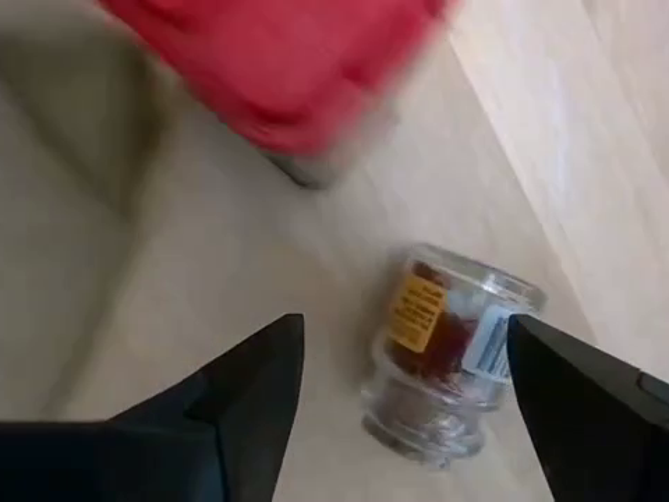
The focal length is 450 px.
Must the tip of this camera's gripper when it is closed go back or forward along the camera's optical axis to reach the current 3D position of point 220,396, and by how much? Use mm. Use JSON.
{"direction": "back", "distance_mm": 42}

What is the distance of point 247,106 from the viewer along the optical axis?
0.228ft

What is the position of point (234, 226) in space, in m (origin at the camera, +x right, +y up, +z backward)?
(-0.032, 0.008, -0.151)

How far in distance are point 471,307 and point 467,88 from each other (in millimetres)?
75

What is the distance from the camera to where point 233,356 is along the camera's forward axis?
81 mm

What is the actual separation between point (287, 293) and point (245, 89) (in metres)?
0.091

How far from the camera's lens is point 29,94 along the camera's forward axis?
11.1 cm

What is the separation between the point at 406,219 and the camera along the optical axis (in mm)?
150

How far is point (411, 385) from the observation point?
128 millimetres

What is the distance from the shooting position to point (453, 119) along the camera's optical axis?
5.83 inches

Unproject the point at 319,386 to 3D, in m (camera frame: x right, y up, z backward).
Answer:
(-0.005, -0.046, -0.153)

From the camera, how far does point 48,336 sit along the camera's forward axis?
136mm

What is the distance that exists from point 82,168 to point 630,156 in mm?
170

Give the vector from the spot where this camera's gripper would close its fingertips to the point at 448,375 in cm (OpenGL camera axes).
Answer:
(1.4, -1.6, -1.5)

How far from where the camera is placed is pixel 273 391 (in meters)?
0.080

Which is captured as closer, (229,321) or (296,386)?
(296,386)

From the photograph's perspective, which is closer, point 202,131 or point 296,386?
point 296,386

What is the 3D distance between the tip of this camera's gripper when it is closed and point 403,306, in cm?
2.3

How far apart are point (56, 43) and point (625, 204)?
0.569 feet

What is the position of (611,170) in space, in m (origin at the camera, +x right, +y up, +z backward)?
(0.095, 0.027, -0.148)

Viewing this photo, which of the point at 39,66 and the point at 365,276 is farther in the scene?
the point at 365,276

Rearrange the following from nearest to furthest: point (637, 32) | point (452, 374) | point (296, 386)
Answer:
1. point (296, 386)
2. point (452, 374)
3. point (637, 32)

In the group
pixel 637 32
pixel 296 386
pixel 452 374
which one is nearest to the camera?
pixel 296 386

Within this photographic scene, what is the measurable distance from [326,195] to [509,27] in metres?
0.083

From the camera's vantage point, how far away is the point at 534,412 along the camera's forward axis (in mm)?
88

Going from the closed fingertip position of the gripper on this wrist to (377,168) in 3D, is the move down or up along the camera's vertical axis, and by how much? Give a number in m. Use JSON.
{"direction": "up", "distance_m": 0.046}

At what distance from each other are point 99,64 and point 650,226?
0.578 feet
